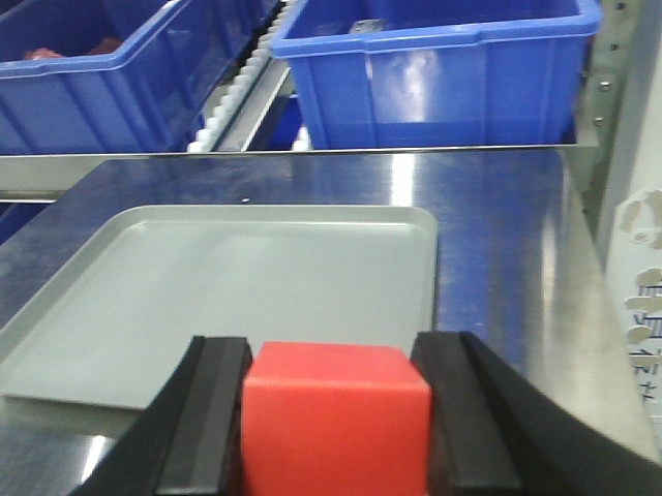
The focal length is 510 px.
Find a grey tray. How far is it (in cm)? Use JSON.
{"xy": [206, 301], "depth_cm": 47.1}
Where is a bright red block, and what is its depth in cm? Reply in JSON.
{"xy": [334, 424], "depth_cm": 8.6}
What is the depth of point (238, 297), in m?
0.466
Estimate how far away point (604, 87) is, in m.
0.677
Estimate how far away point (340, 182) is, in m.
0.598
